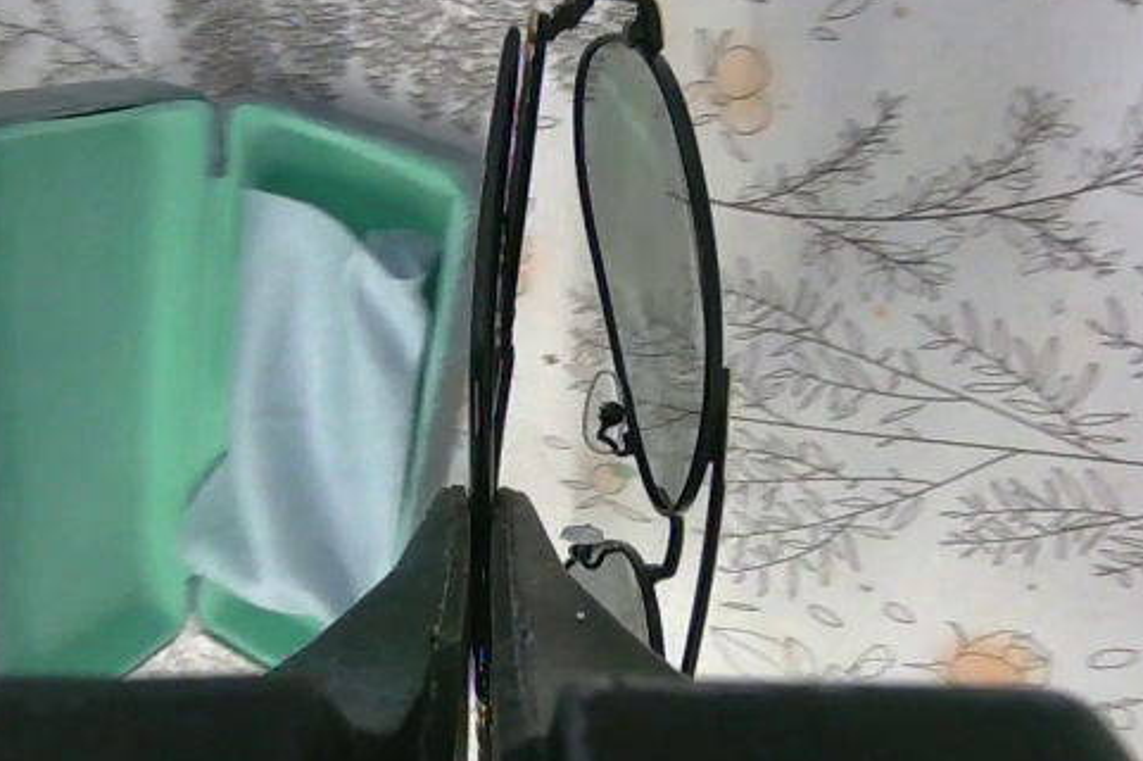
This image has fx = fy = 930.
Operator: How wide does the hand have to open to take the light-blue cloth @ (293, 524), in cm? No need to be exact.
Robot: 5 centimeters
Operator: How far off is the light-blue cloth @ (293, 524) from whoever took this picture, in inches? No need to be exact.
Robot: Estimated at 9 inches.
